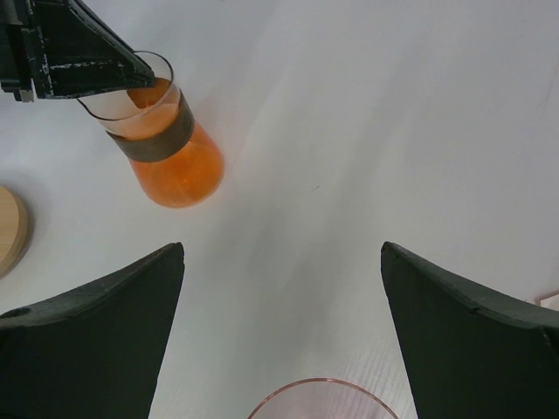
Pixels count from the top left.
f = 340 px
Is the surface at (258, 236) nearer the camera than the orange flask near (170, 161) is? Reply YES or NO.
NO
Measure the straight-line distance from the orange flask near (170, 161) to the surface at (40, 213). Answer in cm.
About 19.2 centimeters, straight-line.
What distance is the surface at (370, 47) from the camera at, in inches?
Estimated at 16.4 inches.
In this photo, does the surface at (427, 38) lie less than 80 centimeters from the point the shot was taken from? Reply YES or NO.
YES
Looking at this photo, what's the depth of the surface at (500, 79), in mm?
Roughly 386 millimeters from the viewpoint.
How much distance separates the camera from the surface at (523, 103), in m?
0.373 meters from the camera.
